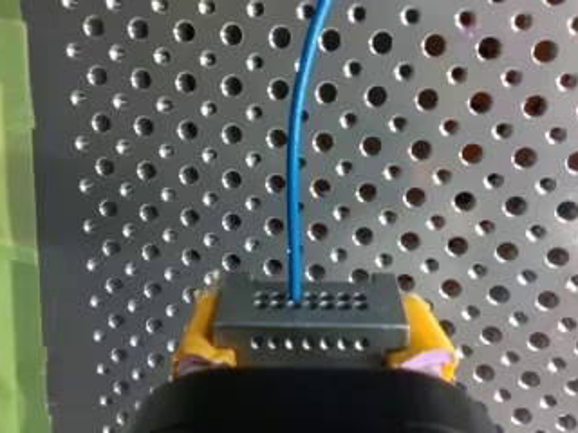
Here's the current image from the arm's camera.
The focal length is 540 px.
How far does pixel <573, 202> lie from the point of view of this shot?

21.8cm

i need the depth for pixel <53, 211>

26.6cm

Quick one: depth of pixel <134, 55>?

23.4cm

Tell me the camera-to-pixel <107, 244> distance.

26.7cm

